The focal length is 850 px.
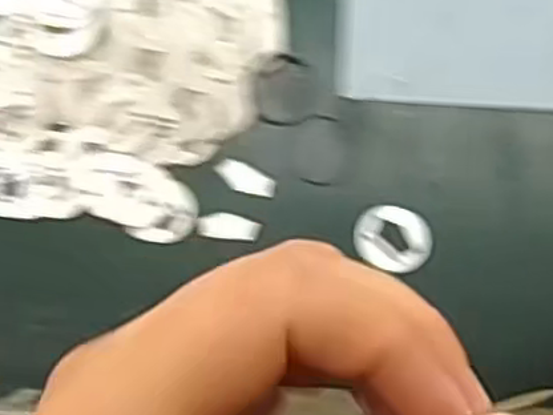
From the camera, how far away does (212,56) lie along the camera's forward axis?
0.787 ft

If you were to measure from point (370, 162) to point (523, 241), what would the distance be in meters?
0.05

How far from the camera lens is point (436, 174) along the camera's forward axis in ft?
0.80

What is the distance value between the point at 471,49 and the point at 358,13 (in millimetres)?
34

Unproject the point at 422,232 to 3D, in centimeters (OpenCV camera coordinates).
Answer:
(4.2, 0.7, 24.3)

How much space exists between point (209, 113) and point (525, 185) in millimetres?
93

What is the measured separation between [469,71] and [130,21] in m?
0.10

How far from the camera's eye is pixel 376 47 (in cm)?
24.4

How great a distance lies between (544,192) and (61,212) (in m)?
0.14

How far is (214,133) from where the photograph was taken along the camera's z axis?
244 millimetres

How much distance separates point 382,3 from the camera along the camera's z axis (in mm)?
245

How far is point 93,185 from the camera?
24.6 cm

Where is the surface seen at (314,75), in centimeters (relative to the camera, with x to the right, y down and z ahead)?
(1.1, -3.8, 24.6)

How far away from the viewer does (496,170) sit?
0.24 meters

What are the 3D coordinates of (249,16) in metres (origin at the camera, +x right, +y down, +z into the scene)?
(-0.007, -0.053, 0.241)

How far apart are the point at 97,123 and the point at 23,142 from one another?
0.02 m

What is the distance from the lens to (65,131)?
247mm

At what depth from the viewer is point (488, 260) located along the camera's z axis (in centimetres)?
24.2
